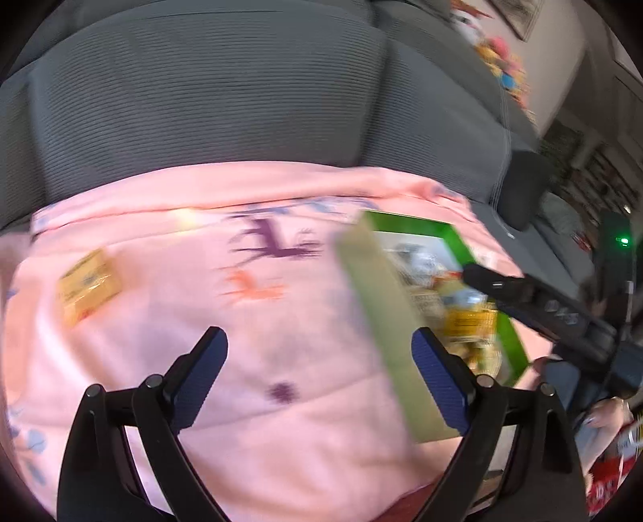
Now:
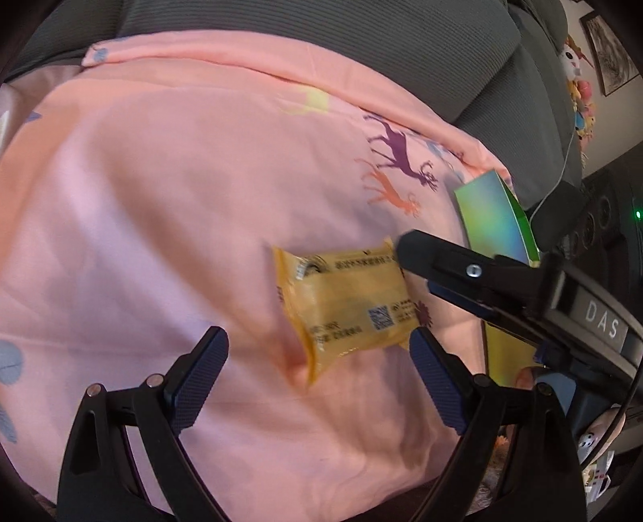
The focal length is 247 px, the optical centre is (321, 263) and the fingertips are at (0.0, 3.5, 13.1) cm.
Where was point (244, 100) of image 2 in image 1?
[131, 249]
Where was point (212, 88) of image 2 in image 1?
[112, 244]
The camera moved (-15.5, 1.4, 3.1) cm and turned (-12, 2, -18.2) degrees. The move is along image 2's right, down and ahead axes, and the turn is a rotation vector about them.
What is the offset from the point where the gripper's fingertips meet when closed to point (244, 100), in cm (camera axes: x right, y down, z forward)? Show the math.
Match in image 1: (131, 249)
Lens distortion: too large to triangulate
Estimated depth ≈ 19.3 cm
Right of the camera ≈ -7.5 cm
Down from the camera ≈ -15.8 cm
Offset = (right, down, depth) - fingertips = (-7.5, -15.8, 19.3) - (0.0, 3.5, 13.1) = (-7.5, -19.3, 6.2) cm
Would the fingertips close on that exact spot? no
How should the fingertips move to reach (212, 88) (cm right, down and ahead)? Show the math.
Match in image 1: (112, 244)
Lens distortion: too large to triangulate
Estimated depth ≈ 18.1 cm
Right of the camera ≈ -10.8 cm
Down from the camera ≈ -17.4 cm
Offset = (right, down, depth) - fingertips = (-10.8, -17.4, 18.1) - (0.0, 3.5, 13.1) = (-10.8, -20.9, 5.0) cm
Would the fingertips close on that exact spot? no
